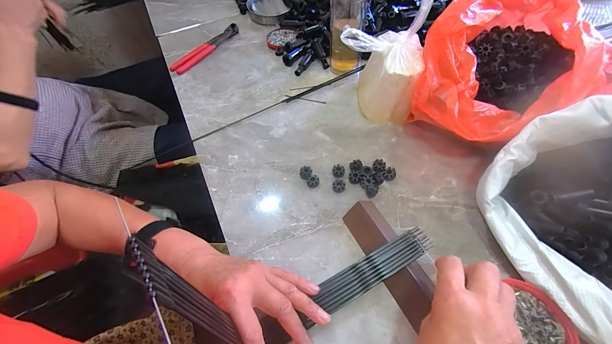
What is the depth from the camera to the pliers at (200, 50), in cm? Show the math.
Edges: (173, 72), (237, 24)
Real size across the line of sight ≈ 18.9 cm
Apparent size = √((237 - 173)² + (72 - 24)²) = 80 px
Focal length ≈ 270 px
Depth = focal length · real size / apparent size = 270 · 18.9 / 80 = 63.8 cm
